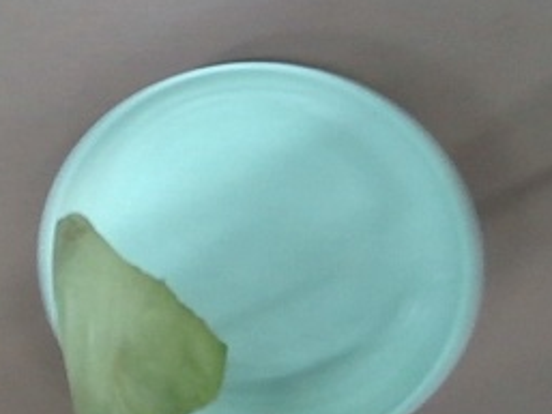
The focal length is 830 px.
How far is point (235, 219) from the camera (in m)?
0.394
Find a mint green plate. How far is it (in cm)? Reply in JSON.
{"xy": [299, 211], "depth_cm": 38.9}
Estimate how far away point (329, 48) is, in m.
0.372
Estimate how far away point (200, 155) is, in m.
0.386
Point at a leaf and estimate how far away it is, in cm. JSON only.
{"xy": [142, 357], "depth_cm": 12.7}
